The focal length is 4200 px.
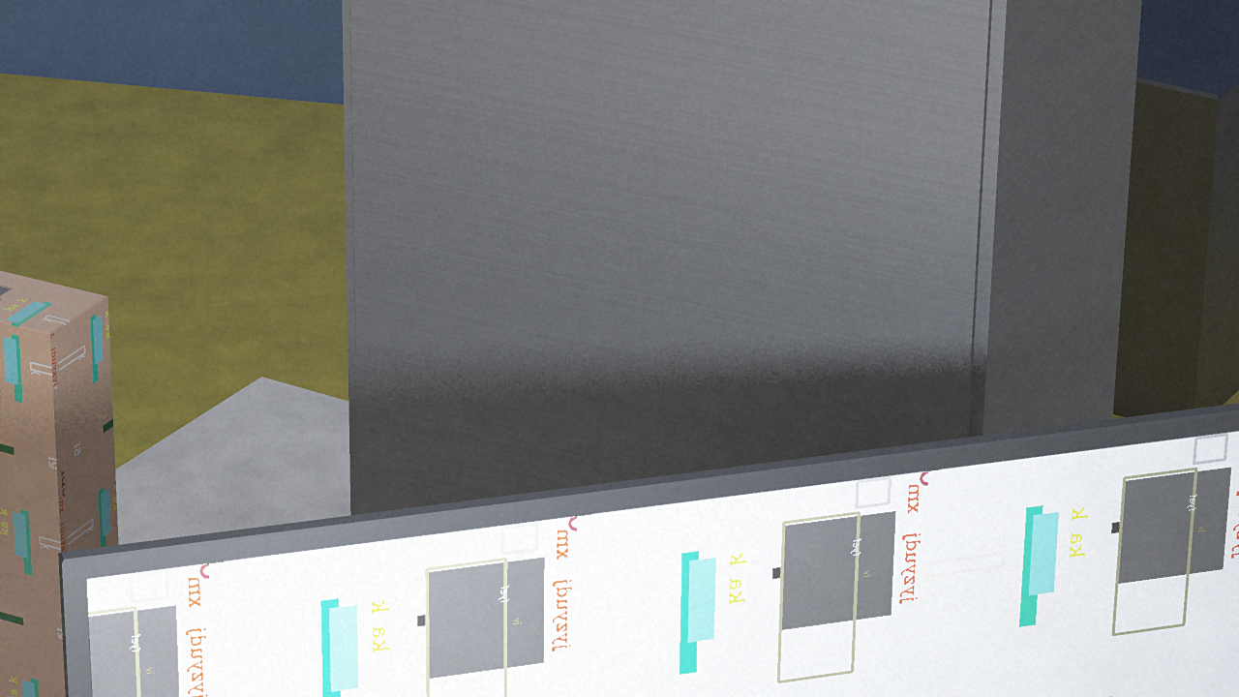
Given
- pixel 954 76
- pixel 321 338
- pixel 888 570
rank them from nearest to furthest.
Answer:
pixel 888 570 → pixel 954 76 → pixel 321 338

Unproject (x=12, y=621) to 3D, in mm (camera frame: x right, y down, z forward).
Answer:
(-317, 142, 2194)

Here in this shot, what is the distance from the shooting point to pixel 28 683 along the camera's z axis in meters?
2.205

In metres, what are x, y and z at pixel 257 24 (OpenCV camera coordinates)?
(-0.481, -0.430, 5.584)

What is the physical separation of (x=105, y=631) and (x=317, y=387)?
10.653 ft

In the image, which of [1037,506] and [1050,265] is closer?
[1037,506]

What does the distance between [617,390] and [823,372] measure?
0.114 meters

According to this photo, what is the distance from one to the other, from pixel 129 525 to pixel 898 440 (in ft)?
2.383

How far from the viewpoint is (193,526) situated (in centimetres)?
258.3

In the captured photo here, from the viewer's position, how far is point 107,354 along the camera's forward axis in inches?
85.05

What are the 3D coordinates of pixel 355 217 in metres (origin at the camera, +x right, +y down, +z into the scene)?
(-0.131, -0.065, 2.094)

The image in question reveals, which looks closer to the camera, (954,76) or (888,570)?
(888,570)

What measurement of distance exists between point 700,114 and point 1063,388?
24.9cm

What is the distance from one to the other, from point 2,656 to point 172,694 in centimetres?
62.4

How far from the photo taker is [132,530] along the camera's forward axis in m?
2.576

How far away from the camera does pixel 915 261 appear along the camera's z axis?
1962mm

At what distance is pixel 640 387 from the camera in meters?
2.058

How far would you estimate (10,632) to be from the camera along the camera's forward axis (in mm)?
2198

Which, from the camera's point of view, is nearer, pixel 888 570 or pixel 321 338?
pixel 888 570

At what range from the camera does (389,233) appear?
6.852 feet

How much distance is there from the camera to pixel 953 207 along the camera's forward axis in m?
1.942

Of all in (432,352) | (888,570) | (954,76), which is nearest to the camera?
(888,570)

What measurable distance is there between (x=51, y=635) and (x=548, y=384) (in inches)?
12.16
